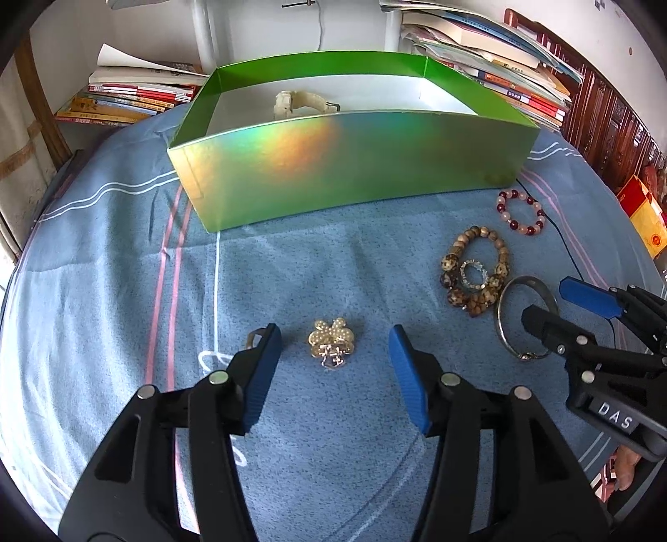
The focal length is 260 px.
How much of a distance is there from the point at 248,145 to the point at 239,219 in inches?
2.26

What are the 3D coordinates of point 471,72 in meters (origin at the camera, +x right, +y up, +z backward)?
(0.203, 0.283, -0.255)

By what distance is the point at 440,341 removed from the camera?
0.129m

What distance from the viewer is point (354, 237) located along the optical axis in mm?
166

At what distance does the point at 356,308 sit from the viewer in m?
0.140

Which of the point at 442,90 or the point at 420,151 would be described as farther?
the point at 442,90

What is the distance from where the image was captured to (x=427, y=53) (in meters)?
0.308

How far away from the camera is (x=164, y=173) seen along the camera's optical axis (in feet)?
0.695

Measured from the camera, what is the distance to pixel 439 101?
265 mm

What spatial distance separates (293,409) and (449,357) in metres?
0.087

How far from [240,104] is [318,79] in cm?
10.0

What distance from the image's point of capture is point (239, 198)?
148 mm

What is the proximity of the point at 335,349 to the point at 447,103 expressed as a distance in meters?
0.313

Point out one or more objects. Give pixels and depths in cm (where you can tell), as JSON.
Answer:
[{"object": "small ring", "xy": [251, 337]}, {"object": "blue striped cloth", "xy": [125, 292], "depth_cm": 13.9}, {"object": "cream watch", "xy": [302, 102], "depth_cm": 24.5}, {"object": "pearl brooch", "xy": [332, 347], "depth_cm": 11.6}, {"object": "green box", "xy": [354, 175], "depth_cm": 15.7}]

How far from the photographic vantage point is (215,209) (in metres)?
0.150

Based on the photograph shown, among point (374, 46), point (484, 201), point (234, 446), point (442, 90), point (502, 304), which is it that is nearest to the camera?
point (234, 446)

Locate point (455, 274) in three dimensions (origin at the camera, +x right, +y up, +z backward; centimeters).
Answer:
(7.5, -0.6, -14.5)

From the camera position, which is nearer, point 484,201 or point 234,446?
point 234,446
